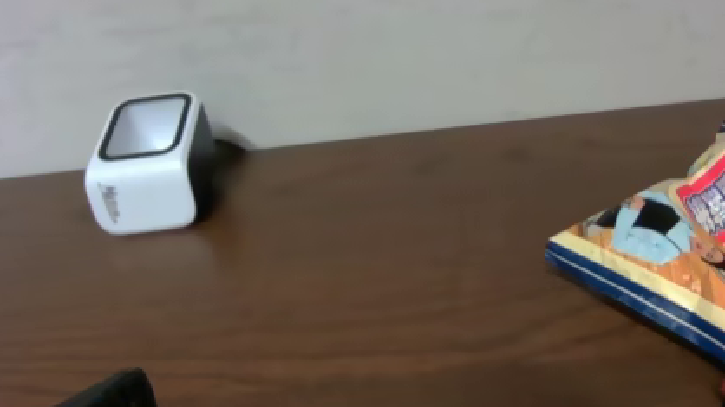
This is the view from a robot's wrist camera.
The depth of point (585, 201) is 18 inches.
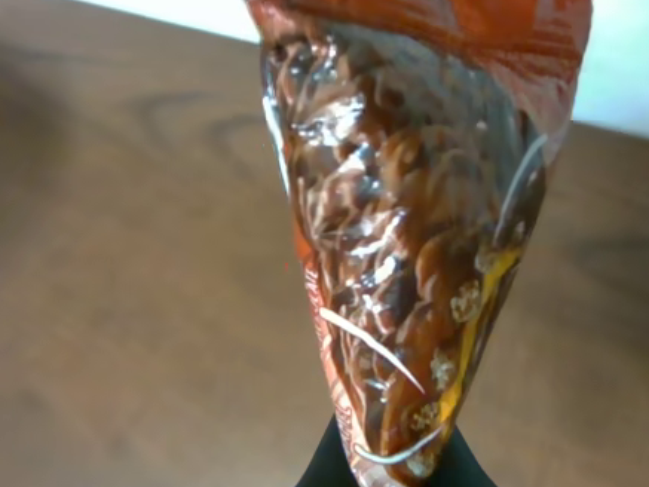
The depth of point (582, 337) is 11 inches.
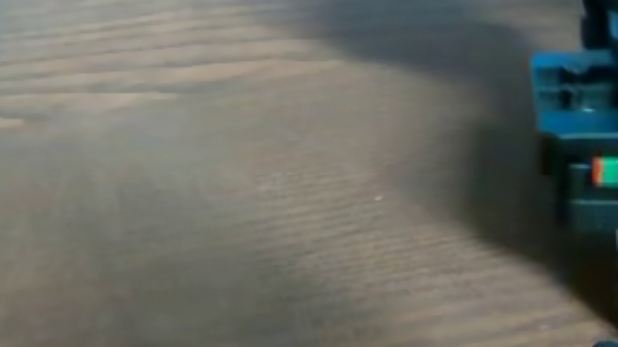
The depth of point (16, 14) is 13 inches.
